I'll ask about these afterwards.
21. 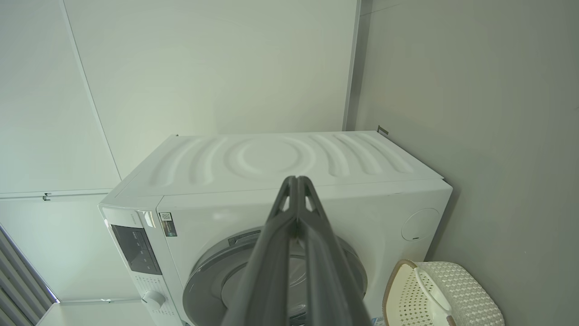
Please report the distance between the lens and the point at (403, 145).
80.9 cm
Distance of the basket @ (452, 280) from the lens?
50.8 cm
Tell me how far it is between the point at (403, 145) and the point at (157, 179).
80.2 cm
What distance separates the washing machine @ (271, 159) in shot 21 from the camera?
68.0 cm
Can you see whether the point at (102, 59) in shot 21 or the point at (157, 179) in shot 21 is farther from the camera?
The point at (102, 59) in shot 21
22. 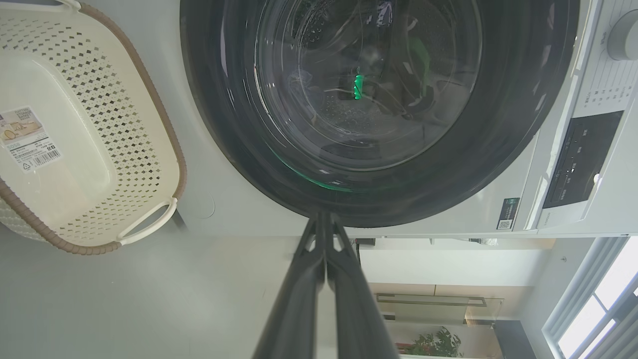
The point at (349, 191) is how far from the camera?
41.7 cm
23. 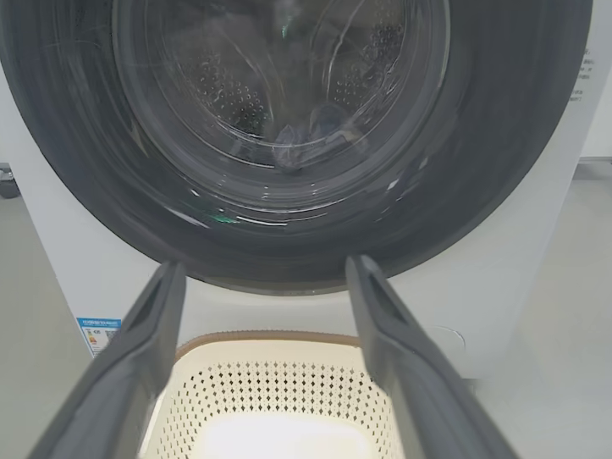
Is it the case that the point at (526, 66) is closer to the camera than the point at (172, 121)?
Yes
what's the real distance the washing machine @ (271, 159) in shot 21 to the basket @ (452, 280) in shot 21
56.0 cm
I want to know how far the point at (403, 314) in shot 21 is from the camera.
69.9 cm
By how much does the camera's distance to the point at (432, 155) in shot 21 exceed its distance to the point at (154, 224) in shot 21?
20.7 cm
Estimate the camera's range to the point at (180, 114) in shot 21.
100.6 cm
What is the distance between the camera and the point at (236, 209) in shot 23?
44.6 cm
